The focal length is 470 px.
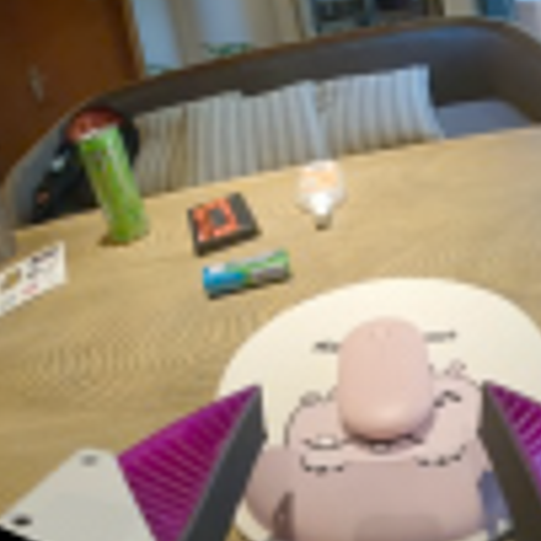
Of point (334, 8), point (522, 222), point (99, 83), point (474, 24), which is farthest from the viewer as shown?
point (99, 83)

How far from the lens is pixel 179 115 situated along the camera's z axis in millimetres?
1521

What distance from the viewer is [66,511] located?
8.6 centimetres

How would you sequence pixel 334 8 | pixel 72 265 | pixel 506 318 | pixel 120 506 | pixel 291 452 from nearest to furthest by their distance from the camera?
pixel 120 506 → pixel 291 452 → pixel 506 318 → pixel 72 265 → pixel 334 8

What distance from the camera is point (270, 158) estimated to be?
4.193 ft

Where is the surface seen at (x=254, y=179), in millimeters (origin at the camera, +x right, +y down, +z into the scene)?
(-26, -136, 698)

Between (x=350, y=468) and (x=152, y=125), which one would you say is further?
(x=152, y=125)

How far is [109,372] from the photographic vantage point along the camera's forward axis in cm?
39.0

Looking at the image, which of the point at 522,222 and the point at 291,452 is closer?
the point at 291,452

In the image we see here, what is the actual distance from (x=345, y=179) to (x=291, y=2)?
2.519 meters

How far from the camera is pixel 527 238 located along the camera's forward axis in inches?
15.29

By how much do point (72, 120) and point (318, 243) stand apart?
157.5cm

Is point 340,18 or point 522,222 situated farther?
point 340,18

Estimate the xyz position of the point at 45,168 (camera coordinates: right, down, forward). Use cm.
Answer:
(-83.2, -33.4, 153.1)

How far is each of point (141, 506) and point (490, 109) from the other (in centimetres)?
144.0

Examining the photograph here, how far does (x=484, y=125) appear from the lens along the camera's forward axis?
1.154 meters

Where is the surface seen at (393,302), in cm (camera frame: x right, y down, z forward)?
(9.7, 2.7, 36.6)

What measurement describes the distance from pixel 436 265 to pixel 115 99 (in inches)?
64.54

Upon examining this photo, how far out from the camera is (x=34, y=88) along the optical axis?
9.678 feet

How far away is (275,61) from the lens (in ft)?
4.905

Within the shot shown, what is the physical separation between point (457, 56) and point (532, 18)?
0.805 meters

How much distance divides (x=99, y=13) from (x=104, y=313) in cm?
305.2

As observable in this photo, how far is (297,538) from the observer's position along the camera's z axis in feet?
0.702
